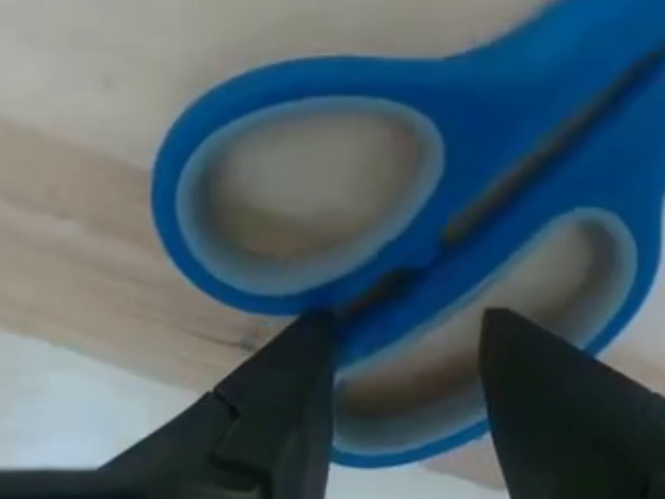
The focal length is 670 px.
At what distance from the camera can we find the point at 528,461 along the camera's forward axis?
0.09 meters

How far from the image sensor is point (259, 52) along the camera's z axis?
0.10 metres

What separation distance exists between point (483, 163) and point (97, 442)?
89 millimetres

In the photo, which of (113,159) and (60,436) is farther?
(60,436)

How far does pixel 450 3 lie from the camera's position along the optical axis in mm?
99

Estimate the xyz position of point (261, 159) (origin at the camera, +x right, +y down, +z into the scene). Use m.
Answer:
(-0.011, -0.014, 0.102)

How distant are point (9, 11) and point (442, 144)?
67 mm

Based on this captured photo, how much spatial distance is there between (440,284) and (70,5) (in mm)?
69

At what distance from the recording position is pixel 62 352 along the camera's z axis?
0.12 m

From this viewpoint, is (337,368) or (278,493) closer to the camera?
(278,493)

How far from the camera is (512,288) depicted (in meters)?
0.11

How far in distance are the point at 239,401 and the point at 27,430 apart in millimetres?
75

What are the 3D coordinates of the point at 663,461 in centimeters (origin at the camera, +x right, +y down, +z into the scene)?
(3.0, 1.9, 6.1)

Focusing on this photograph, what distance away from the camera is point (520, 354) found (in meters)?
0.09

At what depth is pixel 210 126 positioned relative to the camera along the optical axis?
98 mm

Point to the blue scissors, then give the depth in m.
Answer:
(448, 237), 0.102 m

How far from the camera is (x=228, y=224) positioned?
0.11 m
